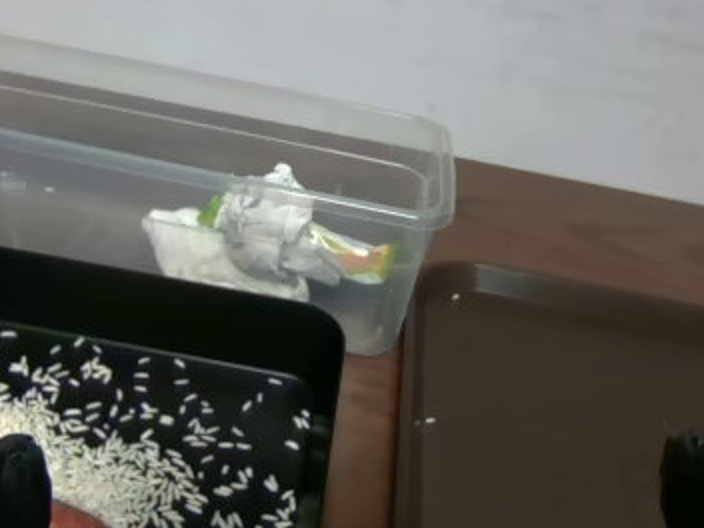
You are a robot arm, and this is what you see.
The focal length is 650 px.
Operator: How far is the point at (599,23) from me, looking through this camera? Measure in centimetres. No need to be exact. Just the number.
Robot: 54
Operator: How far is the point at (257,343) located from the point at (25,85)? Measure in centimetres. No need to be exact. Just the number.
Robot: 25
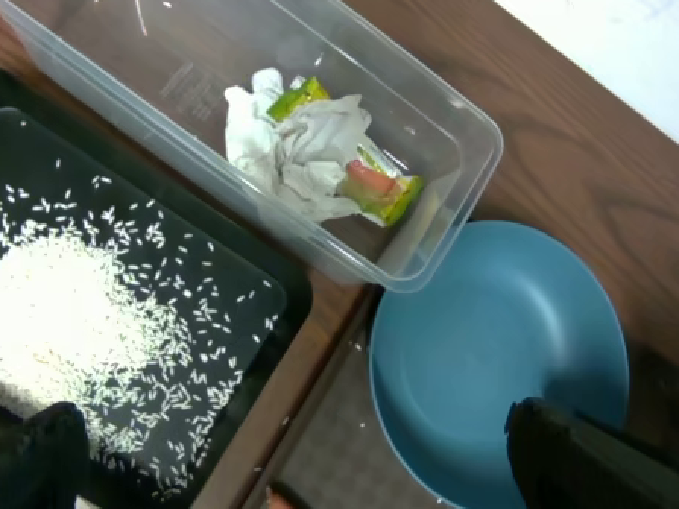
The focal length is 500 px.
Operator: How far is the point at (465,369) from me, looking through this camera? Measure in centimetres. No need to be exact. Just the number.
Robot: 39
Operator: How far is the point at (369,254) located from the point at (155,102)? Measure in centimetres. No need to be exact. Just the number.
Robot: 20
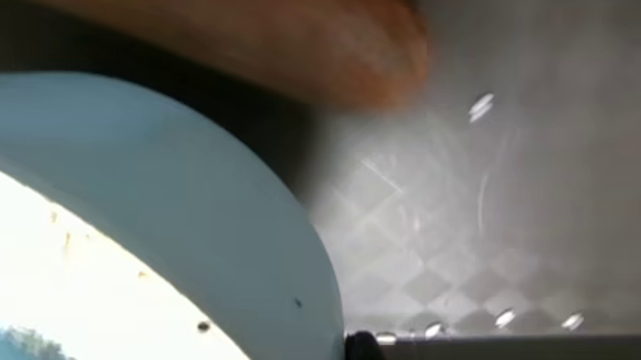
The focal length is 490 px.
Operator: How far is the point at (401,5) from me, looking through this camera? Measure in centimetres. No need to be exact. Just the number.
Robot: 10
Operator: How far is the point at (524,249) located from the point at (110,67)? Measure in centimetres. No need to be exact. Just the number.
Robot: 13
